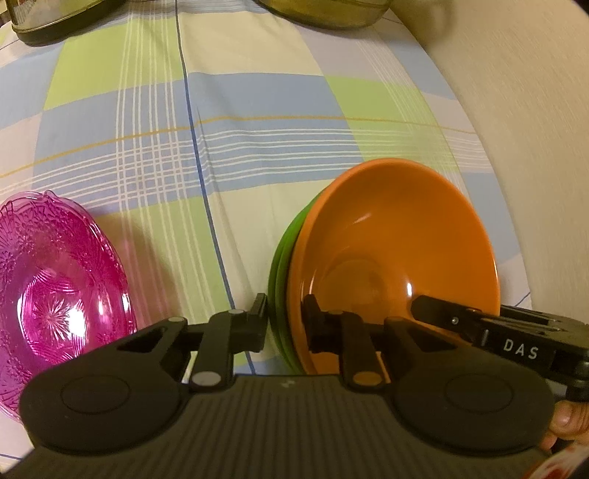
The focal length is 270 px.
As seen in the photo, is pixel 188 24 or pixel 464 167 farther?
pixel 464 167

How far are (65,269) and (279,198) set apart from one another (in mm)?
199

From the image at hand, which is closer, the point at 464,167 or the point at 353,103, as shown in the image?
the point at 353,103

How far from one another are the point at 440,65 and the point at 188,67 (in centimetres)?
47.7

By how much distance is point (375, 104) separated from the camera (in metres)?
0.322

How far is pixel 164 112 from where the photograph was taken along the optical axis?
239mm

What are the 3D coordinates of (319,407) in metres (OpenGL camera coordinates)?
(0.007, -0.038, -0.050)

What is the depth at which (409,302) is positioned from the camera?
0.619ft

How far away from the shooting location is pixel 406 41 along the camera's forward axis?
0.411 m

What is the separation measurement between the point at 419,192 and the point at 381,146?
167 millimetres

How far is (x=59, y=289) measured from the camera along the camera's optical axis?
0.162m

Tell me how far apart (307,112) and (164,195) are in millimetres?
176

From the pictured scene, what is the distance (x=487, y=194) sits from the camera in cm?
35.1

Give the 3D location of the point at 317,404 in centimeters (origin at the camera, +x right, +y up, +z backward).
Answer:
(0.7, -3.8, -5.2)

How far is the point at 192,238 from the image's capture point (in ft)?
0.715

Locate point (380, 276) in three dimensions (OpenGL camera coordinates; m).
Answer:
(0.069, -0.033, -0.191)

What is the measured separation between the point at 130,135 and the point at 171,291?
0.510 ft

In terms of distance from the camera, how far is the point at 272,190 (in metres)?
0.248

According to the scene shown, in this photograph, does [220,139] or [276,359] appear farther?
[220,139]

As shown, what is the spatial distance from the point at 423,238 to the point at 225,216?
16.0 centimetres

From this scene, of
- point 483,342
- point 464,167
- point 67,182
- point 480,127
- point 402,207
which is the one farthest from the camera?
point 480,127

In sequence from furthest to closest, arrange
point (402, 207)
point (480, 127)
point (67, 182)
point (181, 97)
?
1. point (480, 127)
2. point (181, 97)
3. point (67, 182)
4. point (402, 207)

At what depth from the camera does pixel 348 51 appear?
342 mm
